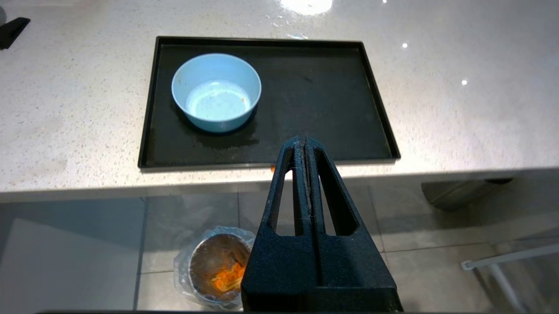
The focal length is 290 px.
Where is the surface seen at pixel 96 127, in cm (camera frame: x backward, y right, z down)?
(-39.7, -25.5, -4.1)

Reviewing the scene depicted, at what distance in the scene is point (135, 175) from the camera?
37.2cm

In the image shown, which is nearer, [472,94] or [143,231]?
[472,94]

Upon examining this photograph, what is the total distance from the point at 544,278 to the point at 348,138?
55.51 inches

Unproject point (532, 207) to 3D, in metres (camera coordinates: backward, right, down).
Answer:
(-1.090, 0.952, 0.189)

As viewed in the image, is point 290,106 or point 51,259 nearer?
point 290,106

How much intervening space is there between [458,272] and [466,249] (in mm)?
113

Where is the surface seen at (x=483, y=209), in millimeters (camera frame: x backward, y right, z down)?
(-1299, 914, 236)

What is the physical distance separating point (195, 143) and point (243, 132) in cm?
6.9

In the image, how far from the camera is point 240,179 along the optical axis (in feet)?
1.28

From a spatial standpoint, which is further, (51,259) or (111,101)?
(51,259)

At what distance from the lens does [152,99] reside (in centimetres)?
41.6

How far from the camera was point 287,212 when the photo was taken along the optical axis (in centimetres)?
120.3

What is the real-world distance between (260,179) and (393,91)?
292 mm

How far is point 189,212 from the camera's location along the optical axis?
1164mm

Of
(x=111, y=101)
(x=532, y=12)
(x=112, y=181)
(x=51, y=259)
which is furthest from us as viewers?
(x=532, y=12)

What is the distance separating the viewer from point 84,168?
14.46 inches

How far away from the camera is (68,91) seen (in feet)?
1.37

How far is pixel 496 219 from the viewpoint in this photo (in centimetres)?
124.1

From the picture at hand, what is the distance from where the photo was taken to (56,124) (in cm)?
39.1

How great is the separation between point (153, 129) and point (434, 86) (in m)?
0.48

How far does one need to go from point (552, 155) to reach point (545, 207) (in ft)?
2.53

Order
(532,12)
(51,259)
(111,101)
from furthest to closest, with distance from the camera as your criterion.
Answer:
(532,12) > (51,259) > (111,101)
